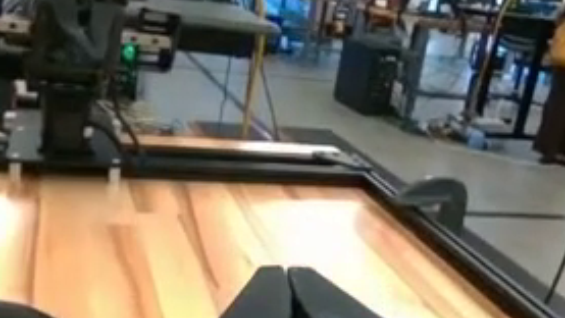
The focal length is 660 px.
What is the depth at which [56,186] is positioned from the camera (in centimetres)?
67.8

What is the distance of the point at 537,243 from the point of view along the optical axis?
315.7 centimetres

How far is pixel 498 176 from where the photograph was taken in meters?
4.160

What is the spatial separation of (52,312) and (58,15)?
0.780ft

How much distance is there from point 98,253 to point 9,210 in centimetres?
11.6

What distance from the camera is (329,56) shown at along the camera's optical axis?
5429 mm

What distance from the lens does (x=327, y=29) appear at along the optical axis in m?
5.210

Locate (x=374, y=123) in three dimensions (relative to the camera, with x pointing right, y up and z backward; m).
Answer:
(0.655, 0.256, -4.924)

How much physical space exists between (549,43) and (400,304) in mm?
4274

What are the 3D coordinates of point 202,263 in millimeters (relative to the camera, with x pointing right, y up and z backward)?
(-70, -91, -570)

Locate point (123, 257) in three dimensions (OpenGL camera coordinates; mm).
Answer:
(-136, -84, -553)

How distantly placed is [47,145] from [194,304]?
1.036 feet

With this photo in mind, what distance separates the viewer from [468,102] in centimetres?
496.7

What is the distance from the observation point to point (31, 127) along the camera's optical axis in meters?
0.774

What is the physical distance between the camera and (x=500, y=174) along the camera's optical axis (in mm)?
4218

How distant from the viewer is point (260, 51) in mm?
1310

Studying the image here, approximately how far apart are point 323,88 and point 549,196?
2.080 meters

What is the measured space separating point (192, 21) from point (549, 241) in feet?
8.352
